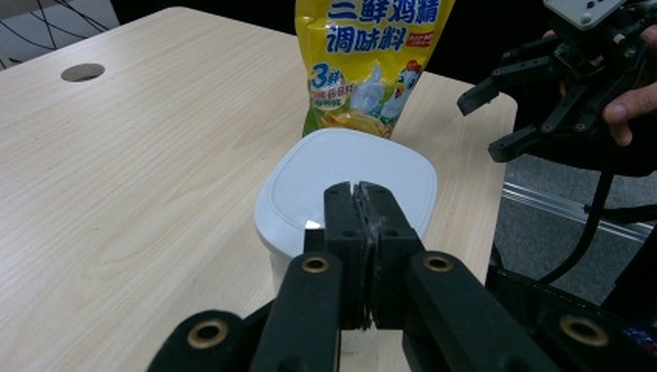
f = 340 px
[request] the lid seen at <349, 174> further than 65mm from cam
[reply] Yes.
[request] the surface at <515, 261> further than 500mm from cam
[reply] Yes.
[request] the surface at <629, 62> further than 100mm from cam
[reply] Yes.
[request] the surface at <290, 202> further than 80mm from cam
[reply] Yes.
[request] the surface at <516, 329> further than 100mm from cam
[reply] No.
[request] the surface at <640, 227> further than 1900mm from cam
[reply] No.
